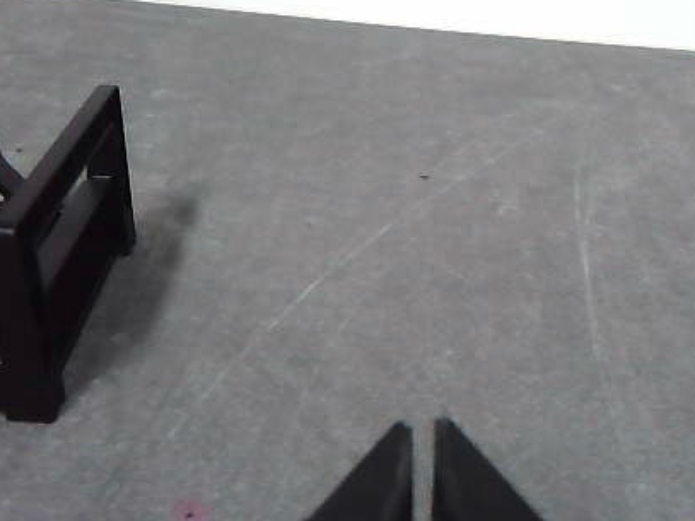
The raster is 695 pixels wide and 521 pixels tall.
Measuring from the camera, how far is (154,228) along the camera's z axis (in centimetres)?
39.0

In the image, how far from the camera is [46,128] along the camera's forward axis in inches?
18.52

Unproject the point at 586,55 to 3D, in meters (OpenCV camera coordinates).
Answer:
(0.215, -0.185, 0.679)

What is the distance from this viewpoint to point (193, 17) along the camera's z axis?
669mm

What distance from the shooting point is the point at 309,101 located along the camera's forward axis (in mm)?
537

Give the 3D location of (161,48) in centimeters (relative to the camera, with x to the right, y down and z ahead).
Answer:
(-13.9, -16.0, 59.8)

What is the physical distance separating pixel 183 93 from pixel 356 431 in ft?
1.06

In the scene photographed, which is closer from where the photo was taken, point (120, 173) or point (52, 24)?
point (120, 173)

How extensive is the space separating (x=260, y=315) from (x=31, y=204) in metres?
0.11

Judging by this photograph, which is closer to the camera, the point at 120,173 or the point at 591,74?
the point at 120,173

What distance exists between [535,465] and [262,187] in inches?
8.91

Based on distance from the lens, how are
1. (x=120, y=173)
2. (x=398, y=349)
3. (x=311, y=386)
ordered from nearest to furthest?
1. (x=311, y=386)
2. (x=398, y=349)
3. (x=120, y=173)

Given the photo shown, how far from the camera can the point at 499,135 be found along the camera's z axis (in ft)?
1.69

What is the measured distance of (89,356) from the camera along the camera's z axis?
311mm

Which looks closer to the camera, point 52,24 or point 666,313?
point 666,313

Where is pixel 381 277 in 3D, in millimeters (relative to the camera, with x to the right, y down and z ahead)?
(16, 8, 367)

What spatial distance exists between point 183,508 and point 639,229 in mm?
291

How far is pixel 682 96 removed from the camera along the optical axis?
612 mm

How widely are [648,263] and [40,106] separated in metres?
0.37

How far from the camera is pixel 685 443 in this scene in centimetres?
28.6

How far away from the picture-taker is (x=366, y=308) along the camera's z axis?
345 mm

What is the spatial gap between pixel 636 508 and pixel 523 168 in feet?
0.86

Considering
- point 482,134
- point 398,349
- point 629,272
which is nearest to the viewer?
point 398,349
